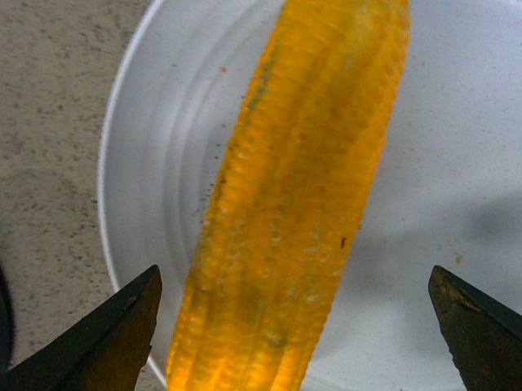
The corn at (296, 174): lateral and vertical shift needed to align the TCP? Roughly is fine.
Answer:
0 centimetres right / 3 centimetres up
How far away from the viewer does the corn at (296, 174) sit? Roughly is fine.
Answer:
9 centimetres
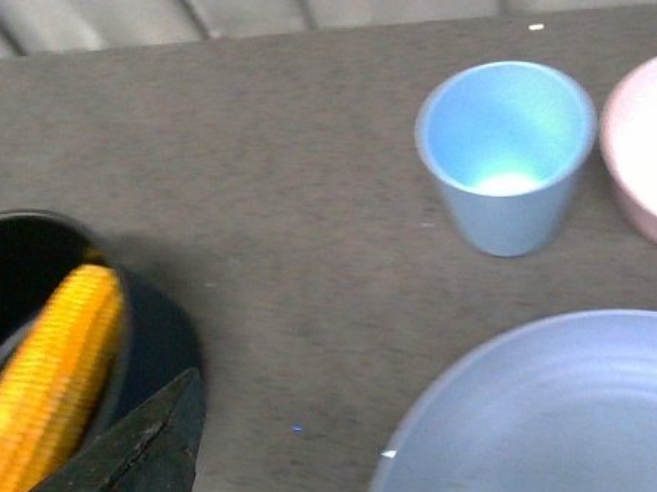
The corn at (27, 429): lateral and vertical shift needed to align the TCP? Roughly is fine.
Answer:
19 centimetres left / 15 centimetres down
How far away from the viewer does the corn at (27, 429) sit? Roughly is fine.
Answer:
29 centimetres
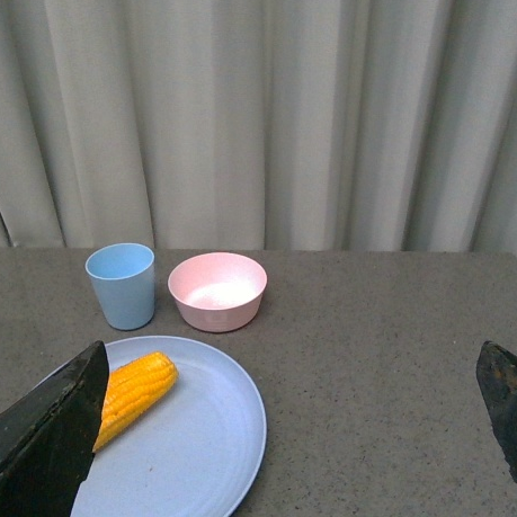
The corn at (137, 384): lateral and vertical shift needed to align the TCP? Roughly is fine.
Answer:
11 centimetres left / 24 centimetres down
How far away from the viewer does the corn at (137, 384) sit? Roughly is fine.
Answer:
40 centimetres
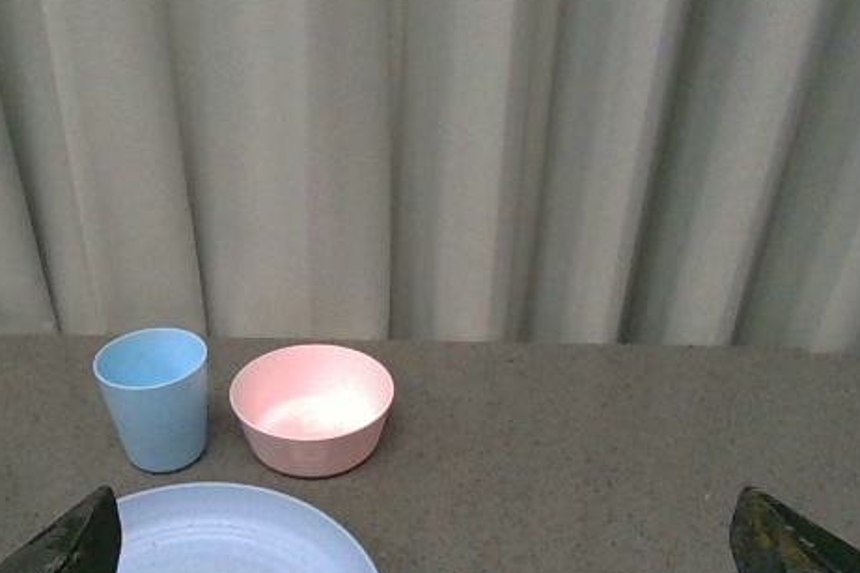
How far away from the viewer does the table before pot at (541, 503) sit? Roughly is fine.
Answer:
50 centimetres
